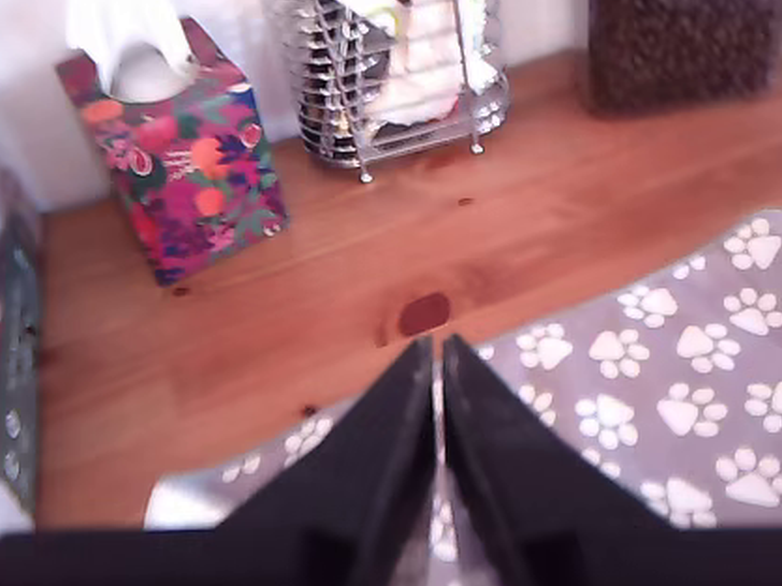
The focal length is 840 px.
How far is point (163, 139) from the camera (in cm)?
49.8
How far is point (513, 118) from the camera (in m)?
0.657
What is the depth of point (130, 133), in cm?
48.9
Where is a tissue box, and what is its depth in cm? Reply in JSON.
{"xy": [189, 160], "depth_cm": 51.5}
